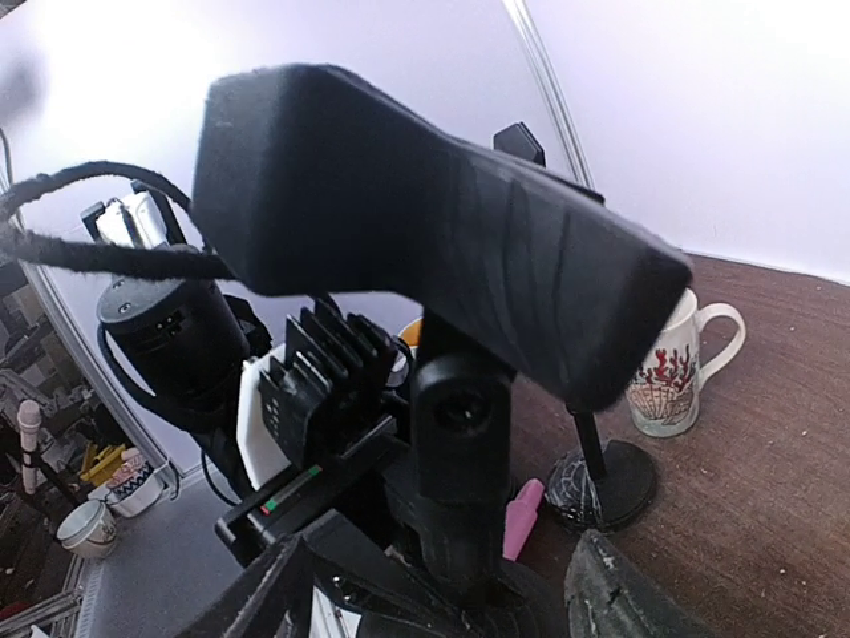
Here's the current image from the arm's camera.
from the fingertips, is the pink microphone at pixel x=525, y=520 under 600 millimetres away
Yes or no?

Yes.

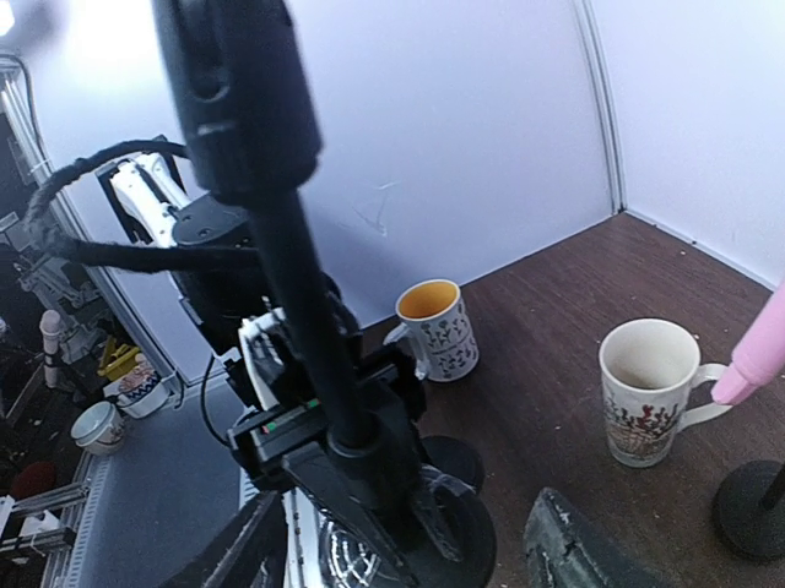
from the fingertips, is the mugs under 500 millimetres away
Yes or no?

Yes.

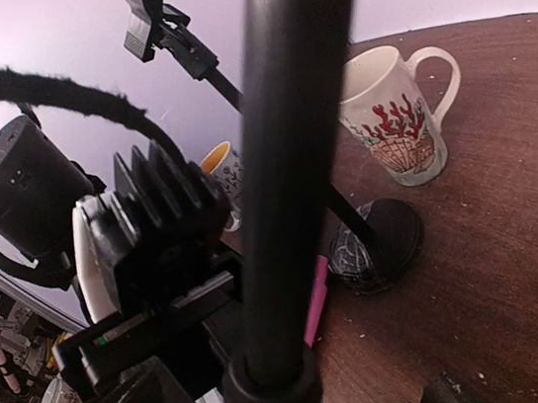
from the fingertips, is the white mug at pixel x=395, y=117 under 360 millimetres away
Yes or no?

Yes.

